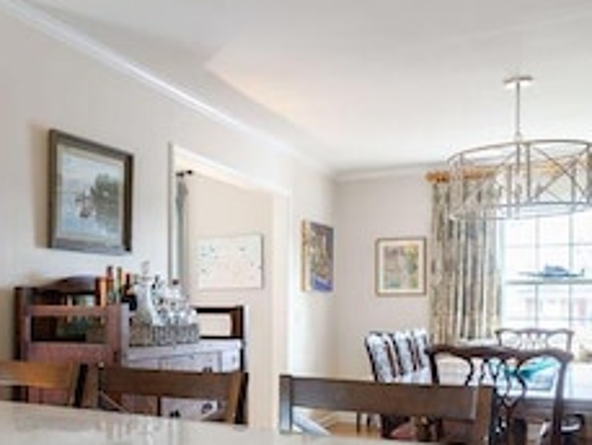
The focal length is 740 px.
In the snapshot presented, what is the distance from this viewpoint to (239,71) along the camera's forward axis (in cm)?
444

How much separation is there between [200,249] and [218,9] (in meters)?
3.62

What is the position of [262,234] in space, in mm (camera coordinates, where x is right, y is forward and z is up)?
(-314, 6561, -108)

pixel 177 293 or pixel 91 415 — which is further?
pixel 177 293

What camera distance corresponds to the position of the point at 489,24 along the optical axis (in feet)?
13.3

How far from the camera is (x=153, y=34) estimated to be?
3.68 meters

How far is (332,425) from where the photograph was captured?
23.4 ft

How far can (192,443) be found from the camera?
1274 mm

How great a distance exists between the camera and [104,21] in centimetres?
348

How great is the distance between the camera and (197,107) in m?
4.84

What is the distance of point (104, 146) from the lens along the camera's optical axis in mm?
3760

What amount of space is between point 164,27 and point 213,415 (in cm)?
183

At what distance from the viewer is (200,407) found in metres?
3.20

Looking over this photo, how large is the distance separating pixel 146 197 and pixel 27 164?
1.01 m

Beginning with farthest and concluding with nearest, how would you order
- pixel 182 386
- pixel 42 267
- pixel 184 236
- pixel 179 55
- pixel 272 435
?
pixel 184 236, pixel 179 55, pixel 42 267, pixel 182 386, pixel 272 435

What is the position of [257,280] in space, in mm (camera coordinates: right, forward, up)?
(-350, 6516, -503)

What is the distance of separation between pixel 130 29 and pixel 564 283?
5.02m

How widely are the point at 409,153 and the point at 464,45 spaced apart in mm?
2843

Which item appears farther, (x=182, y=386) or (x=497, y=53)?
(x=497, y=53)

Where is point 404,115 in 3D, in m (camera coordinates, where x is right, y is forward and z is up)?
(0.68, 5.71, 0.71)

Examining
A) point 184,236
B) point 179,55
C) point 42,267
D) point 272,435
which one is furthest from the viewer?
point 184,236

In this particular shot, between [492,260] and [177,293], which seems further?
[492,260]

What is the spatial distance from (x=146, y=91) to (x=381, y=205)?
160 inches
